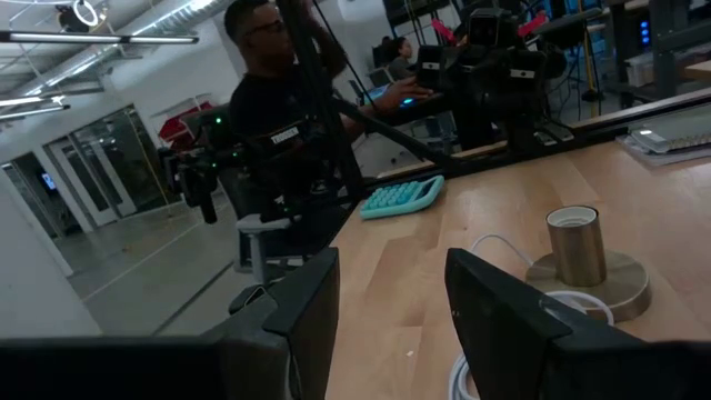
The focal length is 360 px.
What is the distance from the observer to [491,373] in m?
0.079

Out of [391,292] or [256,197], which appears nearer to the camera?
[391,292]

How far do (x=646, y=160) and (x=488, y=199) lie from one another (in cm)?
22.6

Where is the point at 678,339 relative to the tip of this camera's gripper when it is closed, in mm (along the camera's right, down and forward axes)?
(221, 80, 154)

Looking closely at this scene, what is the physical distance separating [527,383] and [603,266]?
31.6 cm

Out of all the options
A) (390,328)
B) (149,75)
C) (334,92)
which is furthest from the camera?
(149,75)

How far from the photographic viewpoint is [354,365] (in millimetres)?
350

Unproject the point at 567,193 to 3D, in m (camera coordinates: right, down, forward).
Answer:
(0.298, -0.014, 0.522)

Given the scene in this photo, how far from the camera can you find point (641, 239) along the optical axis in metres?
0.377

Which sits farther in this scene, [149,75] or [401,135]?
[149,75]

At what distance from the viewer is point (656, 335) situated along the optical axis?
0.273 m

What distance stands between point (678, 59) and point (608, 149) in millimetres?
2021

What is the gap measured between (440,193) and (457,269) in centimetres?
60.4

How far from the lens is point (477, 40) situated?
552mm

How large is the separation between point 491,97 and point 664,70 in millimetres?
2199

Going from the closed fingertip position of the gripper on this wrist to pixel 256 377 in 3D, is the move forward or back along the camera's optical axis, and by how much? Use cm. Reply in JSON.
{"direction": "back", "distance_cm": 6.2}

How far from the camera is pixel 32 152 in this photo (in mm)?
4316

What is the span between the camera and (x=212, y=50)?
449.1 cm

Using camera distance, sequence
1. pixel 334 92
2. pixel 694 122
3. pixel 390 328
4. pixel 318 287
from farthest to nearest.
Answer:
pixel 334 92 > pixel 694 122 > pixel 390 328 > pixel 318 287

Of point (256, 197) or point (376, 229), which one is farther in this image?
point (256, 197)

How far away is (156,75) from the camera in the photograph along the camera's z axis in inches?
174.85

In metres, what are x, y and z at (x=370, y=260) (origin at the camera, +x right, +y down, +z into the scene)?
(0.016, 0.083, 0.537)

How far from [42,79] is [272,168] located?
5083 millimetres

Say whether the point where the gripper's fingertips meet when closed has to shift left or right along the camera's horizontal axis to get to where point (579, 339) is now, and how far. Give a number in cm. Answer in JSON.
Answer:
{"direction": "right", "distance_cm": 2.5}

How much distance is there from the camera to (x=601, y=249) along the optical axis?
315 millimetres

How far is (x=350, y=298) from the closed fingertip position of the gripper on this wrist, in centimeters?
36.7

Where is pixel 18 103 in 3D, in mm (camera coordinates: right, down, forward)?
(-3943, -1154, 4190)
